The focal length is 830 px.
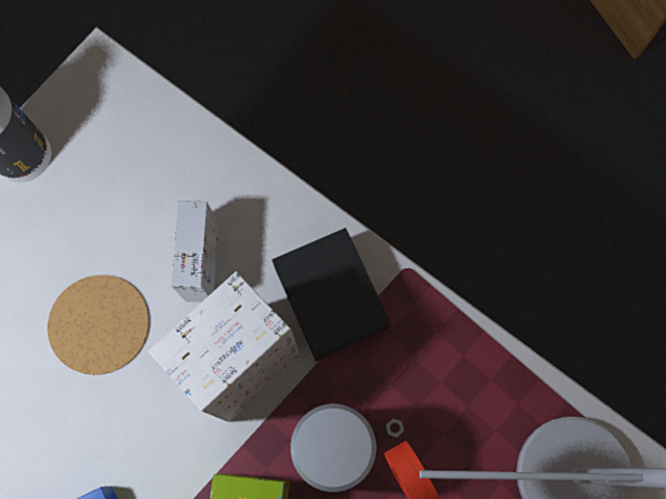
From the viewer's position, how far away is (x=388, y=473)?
813 millimetres

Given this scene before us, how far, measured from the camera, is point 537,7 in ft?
5.919

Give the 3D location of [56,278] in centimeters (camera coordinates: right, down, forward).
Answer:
(-29.0, 3.0, 86.9)

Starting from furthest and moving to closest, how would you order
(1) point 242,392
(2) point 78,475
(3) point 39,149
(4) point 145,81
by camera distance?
(4) point 145,81
(3) point 39,149
(2) point 78,475
(1) point 242,392

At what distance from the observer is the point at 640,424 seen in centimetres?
157.5

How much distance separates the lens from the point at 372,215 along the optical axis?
66.44 inches

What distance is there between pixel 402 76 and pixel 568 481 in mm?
1140

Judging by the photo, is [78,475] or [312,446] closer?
[312,446]

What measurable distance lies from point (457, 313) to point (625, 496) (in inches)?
9.29

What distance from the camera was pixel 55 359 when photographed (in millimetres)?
848

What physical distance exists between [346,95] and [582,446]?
110.6cm

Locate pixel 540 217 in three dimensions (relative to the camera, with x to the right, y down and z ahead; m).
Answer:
(0.421, -0.064, 1.682)

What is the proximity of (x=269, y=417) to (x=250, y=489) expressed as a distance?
0.336ft

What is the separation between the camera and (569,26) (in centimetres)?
179.2

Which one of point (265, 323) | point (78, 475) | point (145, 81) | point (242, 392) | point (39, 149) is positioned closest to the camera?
point (265, 323)

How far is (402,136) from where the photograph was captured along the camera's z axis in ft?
5.679

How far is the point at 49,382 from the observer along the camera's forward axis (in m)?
0.842

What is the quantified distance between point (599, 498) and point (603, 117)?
111.9 centimetres

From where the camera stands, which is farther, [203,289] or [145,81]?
[145,81]

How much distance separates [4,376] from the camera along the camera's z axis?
84.4cm

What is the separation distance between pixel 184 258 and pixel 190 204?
0.055 meters

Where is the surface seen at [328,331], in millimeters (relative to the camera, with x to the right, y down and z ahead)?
(-5, 79, 807)

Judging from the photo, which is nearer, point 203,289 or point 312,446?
point 312,446
